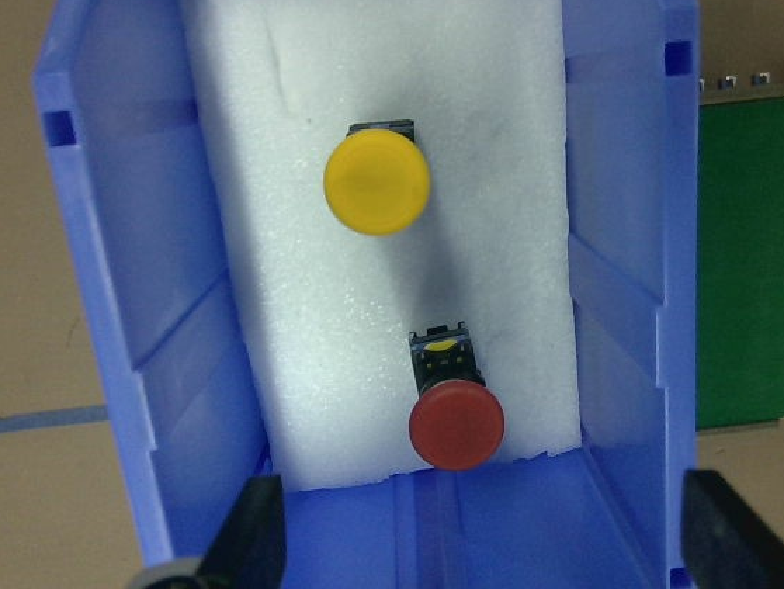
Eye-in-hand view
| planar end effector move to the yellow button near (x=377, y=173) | 31 mm to the left; 78 mm up |
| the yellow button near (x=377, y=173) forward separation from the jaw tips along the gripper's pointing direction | 81 mm |
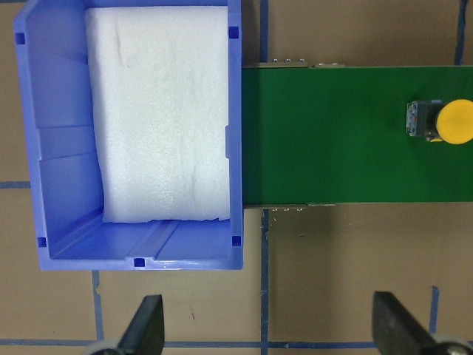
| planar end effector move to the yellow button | 179 mm to the right; 96 mm up |
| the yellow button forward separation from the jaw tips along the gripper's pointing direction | 155 mm |
